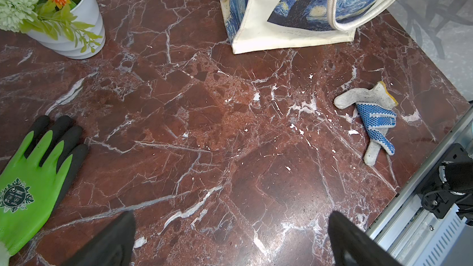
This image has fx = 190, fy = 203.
Before grasping the green glove, should you move the gripper right?

nope

If we only count the gripper's forward direction, how far is the green glove from the fingertips? Round it.

12 centimeters

